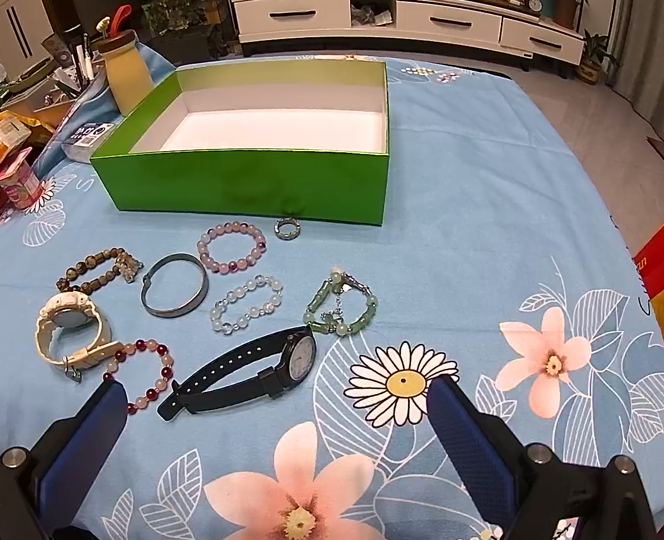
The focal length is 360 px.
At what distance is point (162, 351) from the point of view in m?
0.23

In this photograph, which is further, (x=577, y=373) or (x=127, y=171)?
(x=127, y=171)

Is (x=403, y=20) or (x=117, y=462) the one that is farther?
(x=403, y=20)

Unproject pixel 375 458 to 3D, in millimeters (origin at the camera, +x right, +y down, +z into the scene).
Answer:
(30, 114, 197)

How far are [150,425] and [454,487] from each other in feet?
0.67

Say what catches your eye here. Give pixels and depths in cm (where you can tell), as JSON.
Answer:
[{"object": "white watch", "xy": [71, 329], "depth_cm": 24.5}, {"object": "empty green box", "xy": [251, 183], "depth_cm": 28.7}, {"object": "black watch", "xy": [251, 379], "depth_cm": 20.4}, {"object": "small ring", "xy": [287, 227]}, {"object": "clear bracelet", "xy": [248, 304]}, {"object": "green bracelet", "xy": [342, 304]}]

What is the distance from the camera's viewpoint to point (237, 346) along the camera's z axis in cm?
24.2

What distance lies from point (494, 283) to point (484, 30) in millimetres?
1959

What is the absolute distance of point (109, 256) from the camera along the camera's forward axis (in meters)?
0.29

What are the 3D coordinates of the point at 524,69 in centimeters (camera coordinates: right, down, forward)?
(121.3, -119.2, 168.7)

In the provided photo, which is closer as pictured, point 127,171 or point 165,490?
point 165,490

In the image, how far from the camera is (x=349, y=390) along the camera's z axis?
0.22m

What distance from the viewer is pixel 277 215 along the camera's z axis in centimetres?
31.6

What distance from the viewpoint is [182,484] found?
0.18 meters

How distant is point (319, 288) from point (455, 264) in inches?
4.52

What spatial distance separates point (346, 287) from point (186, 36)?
186.7 cm

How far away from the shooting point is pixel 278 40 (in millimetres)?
1660

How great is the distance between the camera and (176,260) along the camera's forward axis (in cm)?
29.0
